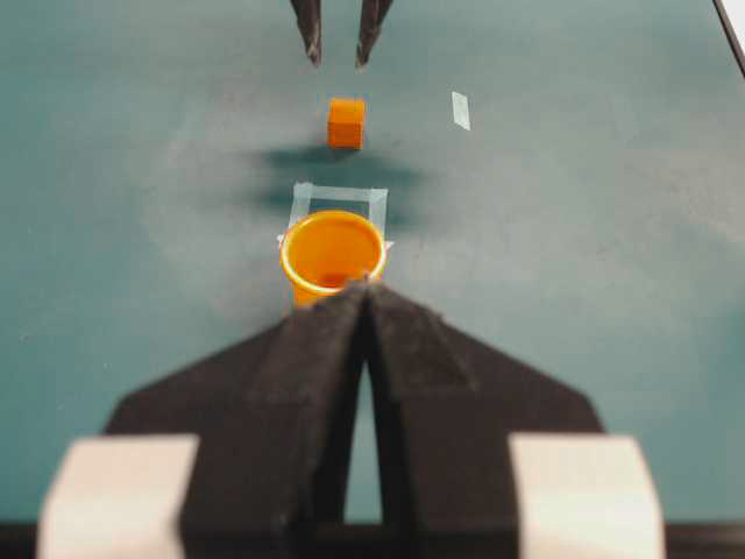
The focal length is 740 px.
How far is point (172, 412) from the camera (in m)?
0.071
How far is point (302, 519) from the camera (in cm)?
6.3
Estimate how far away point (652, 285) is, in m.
0.497
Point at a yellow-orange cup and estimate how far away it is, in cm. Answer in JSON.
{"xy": [332, 250], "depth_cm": 45.8}
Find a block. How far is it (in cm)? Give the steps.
Position in the image: (346, 122)
Edges: (344, 147), (347, 99)
Size in the image = √((347 − 344)² + (147 − 99)²) = 48 px
Real size ≈ 3.7 cm
Distance = focal length × real size / size in the image = 740 × 3.7 / 48 = 57.0 cm
